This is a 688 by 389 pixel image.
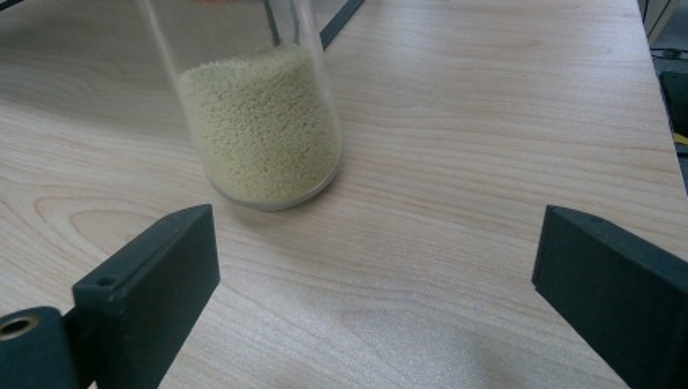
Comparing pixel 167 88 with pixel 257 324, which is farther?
pixel 167 88

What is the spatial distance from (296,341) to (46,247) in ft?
0.324

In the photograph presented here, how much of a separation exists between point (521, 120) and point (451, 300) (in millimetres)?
84

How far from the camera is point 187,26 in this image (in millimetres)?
84

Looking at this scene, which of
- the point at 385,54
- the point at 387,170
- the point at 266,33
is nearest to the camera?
the point at 266,33

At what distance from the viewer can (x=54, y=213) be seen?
0.440 feet

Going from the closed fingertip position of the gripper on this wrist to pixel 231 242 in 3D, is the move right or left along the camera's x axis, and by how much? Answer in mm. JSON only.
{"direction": "left", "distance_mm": 46}

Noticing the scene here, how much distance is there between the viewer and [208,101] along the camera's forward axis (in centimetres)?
9.2

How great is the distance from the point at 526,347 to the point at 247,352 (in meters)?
0.072

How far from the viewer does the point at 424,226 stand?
0.376 feet

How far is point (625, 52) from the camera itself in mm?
162

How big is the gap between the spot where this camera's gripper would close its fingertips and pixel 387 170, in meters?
0.026

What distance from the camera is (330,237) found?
11.5 centimetres

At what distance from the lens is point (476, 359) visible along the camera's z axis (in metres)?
0.088

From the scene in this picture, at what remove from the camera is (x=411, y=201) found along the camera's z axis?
4.77 inches

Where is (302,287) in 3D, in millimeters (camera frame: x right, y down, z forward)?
(-12, 28, 105)

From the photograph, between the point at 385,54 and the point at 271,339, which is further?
the point at 385,54

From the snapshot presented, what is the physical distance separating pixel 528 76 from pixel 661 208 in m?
0.078

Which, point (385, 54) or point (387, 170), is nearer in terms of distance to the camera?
point (387, 170)

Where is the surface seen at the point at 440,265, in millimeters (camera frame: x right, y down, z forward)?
(29, 21, 105)

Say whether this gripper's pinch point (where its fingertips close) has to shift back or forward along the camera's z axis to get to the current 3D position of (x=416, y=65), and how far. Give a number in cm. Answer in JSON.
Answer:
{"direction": "forward", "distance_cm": 6.2}

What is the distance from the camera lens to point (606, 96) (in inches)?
5.67

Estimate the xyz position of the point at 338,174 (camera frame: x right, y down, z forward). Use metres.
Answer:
(-0.002, -0.008, 0.133)

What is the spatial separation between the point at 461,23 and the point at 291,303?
0.584 feet

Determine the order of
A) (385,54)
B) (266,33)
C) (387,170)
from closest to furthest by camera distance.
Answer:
(266,33) < (387,170) < (385,54)

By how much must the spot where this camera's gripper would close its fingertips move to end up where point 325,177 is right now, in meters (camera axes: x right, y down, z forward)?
(-0.015, -0.012, 0.007)

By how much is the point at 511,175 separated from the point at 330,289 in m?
0.075
